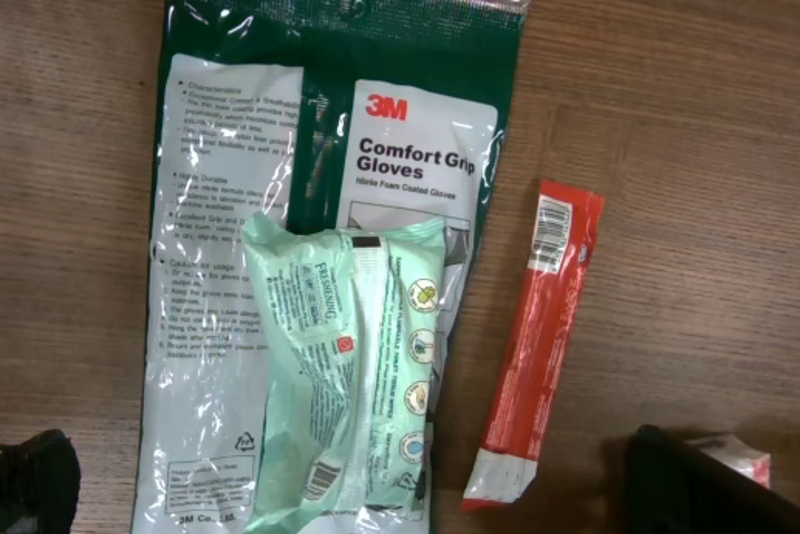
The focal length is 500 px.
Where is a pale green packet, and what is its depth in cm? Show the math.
Position in the image: (347, 284)
Opposite edges: (344, 230), (345, 509)
Apparent size = √((345 − 344)² + (509 − 230)²) = 279 px
Actual size ≈ 10.8 cm
Distance = focal length × actual size / apparent size = 500 × 10.8 / 279 = 19.4 cm
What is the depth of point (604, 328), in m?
0.238
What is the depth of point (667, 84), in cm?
22.6
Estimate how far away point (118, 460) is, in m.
0.089
